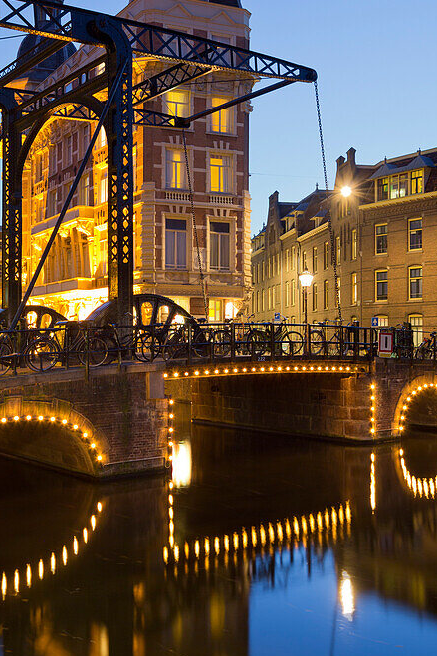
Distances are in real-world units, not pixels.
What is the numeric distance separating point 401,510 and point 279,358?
7.09m

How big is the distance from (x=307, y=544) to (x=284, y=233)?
60.0m

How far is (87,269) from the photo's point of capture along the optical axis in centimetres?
3557

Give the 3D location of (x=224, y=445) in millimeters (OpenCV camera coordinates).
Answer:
(223, 4388, 27404)

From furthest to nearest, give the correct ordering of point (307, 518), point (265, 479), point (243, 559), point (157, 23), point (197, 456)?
point (157, 23)
point (197, 456)
point (265, 479)
point (307, 518)
point (243, 559)

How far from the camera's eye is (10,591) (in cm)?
1148

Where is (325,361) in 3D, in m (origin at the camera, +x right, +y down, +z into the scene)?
(3.50, 1.13, 24.36)

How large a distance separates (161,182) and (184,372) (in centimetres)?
1375

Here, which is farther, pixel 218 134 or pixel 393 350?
pixel 218 134

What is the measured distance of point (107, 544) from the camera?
14.1 meters

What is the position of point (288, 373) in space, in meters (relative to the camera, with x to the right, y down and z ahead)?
(2.29, 1.52, 24.28)

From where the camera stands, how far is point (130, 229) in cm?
1855

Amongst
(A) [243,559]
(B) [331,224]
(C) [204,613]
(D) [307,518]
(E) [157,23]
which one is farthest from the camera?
(B) [331,224]

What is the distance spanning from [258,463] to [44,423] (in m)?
6.94

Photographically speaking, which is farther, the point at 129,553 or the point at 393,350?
the point at 393,350

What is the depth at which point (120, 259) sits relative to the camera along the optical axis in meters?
18.2

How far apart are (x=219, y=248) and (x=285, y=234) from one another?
39093mm

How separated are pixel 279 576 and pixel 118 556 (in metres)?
3.00

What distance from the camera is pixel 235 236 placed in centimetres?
3318

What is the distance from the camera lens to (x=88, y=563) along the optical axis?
1294cm

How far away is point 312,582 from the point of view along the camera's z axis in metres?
12.3

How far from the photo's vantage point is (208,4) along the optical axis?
108 feet

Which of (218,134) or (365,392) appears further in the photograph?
(218,134)
